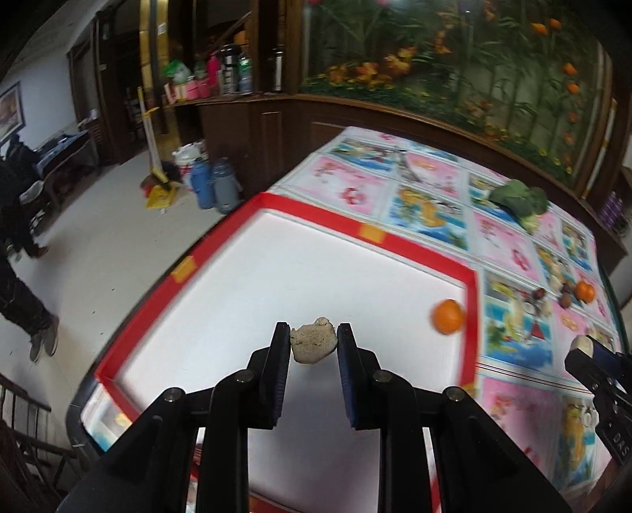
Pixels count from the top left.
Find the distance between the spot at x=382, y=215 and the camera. Approximately 30.4cm.
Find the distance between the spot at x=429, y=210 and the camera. Approximately 32.1cm.
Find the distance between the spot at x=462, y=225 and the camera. Approximately 30.5cm.
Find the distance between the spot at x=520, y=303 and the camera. Approximately 21.3cm.
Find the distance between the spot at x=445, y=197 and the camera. Approximately 35.6cm.
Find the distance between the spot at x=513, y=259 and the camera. Approximately 26.4cm.
